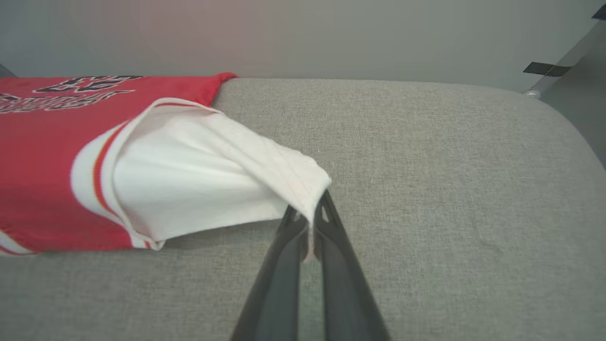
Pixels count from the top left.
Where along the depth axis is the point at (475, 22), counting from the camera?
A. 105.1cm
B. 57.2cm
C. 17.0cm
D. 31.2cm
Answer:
D. 31.2cm
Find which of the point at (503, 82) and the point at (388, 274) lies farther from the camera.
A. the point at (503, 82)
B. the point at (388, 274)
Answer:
A. the point at (503, 82)
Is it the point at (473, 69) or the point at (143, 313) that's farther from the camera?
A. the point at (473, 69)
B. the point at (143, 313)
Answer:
A. the point at (473, 69)
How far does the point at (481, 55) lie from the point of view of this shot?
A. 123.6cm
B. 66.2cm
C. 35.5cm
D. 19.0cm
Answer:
C. 35.5cm
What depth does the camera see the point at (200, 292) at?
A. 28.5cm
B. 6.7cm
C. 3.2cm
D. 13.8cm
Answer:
D. 13.8cm
